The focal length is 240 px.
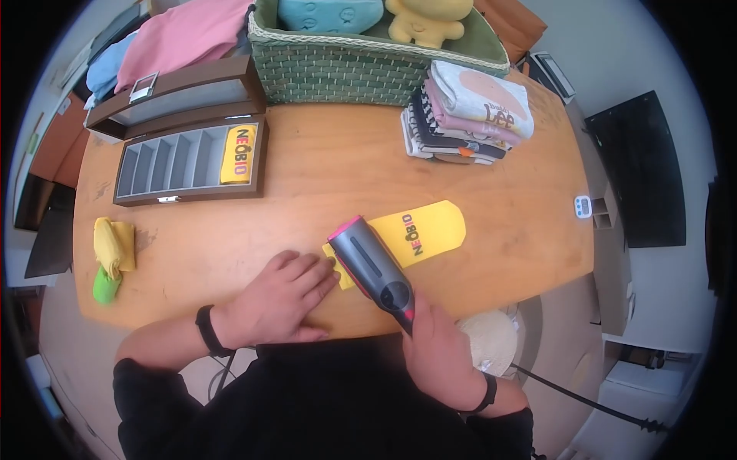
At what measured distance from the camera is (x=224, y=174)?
28.5 cm

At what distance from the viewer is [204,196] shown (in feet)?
0.946

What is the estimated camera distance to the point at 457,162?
39.9 centimetres

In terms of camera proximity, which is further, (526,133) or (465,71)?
(526,133)

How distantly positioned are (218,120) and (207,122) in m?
0.019

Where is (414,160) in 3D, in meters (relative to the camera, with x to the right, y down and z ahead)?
(0.084, -0.131, 0.385)

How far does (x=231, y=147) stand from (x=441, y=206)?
0.347 m

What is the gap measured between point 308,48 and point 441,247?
36.0 centimetres

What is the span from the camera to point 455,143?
342 mm

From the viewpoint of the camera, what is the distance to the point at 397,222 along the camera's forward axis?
1.212ft

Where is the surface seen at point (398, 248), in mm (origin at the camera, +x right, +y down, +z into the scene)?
(51, 20, 367)

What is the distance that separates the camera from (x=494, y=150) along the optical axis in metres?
0.358

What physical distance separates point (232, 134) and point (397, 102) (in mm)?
281

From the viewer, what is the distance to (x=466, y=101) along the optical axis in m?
0.234

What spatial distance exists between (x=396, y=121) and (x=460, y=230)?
0.748ft

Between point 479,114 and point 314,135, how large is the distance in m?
0.254

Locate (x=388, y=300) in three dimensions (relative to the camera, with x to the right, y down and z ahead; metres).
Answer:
(0.026, 0.077, 0.272)

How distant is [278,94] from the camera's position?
313mm

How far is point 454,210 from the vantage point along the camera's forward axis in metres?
0.390
